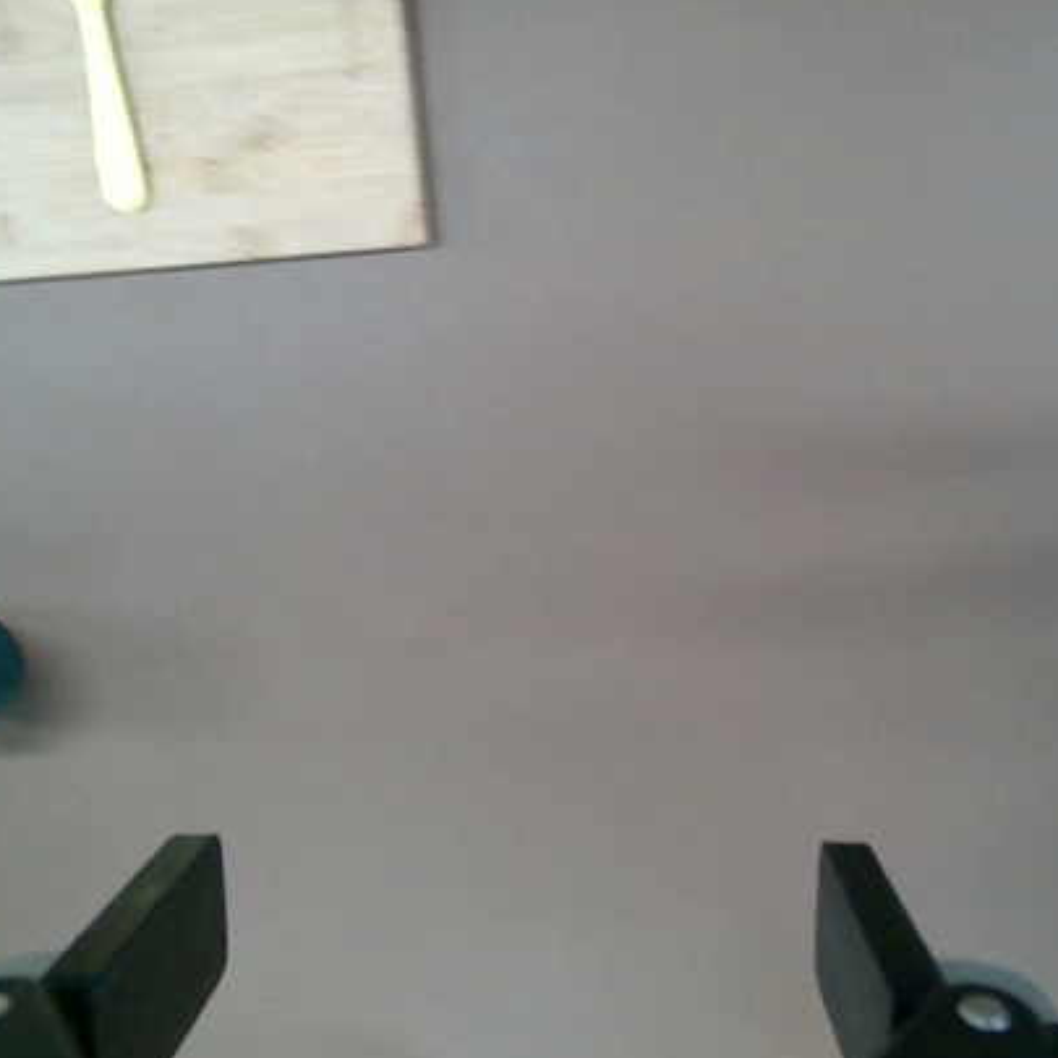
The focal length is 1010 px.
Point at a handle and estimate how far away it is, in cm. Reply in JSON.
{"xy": [118, 163], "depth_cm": 54.0}
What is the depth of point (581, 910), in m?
0.64
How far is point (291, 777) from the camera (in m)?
0.64
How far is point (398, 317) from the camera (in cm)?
56.9
